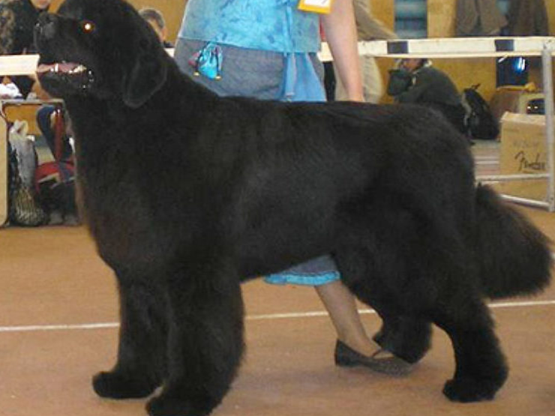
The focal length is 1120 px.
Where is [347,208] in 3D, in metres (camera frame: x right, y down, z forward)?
(0.19, 0.00, 3.02)

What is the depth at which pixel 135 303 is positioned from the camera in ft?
9.81

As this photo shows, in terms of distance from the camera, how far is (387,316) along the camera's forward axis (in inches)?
136

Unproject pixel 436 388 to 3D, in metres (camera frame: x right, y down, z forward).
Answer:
(0.46, 0.52, 3.25)

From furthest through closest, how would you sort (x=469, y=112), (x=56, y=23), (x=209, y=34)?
(x=469, y=112)
(x=209, y=34)
(x=56, y=23)

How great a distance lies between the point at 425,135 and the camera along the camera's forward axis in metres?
3.07

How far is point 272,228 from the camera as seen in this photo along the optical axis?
2961 millimetres

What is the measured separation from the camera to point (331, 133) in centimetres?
299

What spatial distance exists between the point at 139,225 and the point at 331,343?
1181mm

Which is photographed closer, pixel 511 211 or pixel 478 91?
pixel 511 211

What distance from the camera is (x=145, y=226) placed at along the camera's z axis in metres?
2.81

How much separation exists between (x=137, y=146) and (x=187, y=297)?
0.40 m

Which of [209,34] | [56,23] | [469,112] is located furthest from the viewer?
[469,112]

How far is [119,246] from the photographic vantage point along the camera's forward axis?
2834 millimetres

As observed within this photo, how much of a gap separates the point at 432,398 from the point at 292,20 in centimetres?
116

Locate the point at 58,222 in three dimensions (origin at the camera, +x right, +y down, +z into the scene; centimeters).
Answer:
(-125, 9, 638)

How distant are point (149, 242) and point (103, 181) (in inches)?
7.8

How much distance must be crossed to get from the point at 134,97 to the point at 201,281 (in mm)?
486

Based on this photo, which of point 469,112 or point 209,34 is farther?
point 469,112

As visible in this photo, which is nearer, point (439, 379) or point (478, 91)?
point (439, 379)

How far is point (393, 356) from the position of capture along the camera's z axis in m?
3.43

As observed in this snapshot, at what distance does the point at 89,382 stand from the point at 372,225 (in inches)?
38.0

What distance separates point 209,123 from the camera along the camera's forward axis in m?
2.89
